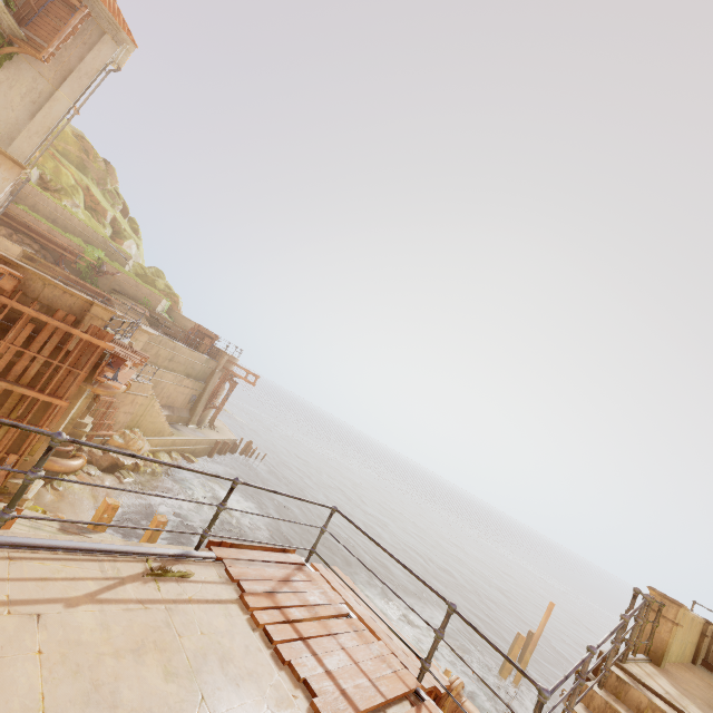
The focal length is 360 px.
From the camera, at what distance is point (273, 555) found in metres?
5.33

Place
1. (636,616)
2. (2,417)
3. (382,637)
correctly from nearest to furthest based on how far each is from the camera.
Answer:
(382,637) → (636,616) → (2,417)

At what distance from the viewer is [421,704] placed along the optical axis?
3881 mm

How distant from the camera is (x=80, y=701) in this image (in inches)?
87.8

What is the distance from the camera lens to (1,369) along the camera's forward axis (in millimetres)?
8891

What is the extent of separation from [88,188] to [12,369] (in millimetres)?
30891

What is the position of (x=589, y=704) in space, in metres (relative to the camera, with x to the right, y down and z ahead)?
(2.91, 4.34, 4.45)

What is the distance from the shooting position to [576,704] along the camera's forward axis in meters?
4.13

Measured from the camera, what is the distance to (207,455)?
31.4 meters

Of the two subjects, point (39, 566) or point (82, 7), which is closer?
point (39, 566)

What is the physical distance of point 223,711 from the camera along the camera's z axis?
8.75ft

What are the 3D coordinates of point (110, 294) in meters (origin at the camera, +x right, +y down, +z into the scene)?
(-18.13, -4.56, 26.31)

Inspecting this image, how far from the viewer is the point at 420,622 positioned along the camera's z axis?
23969 mm

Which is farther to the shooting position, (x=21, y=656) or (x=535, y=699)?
(x=535, y=699)

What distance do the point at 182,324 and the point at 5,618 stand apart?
36.5 metres

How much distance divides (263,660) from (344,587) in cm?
242

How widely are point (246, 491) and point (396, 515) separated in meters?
35.3

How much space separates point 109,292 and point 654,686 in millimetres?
32995

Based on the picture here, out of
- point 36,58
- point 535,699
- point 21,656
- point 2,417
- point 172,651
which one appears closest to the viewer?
point 21,656

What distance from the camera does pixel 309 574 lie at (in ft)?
17.6

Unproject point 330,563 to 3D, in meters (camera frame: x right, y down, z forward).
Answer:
(-1.90, 14.98, 25.84)

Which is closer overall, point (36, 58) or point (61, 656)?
point (61, 656)

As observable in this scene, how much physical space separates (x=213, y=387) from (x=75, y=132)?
2675cm
